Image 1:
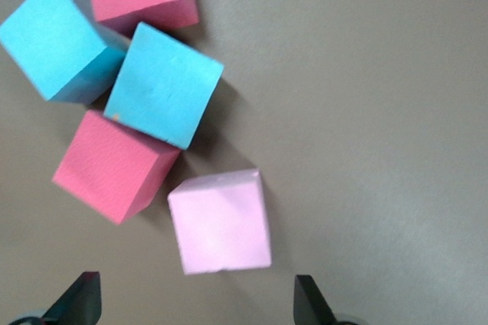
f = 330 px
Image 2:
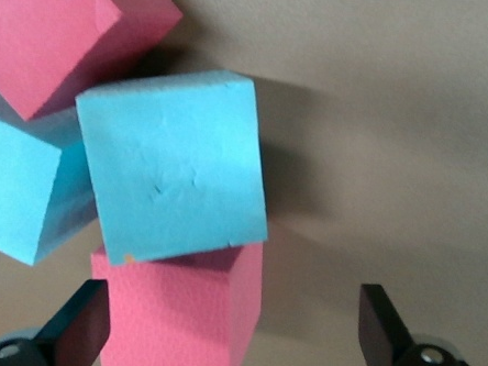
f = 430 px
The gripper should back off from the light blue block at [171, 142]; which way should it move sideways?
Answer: right
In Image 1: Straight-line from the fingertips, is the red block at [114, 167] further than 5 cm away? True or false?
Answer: true
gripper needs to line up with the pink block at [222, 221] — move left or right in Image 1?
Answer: right
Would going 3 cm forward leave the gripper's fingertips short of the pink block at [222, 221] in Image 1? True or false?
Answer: true
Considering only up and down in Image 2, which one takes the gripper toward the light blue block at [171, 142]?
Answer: up
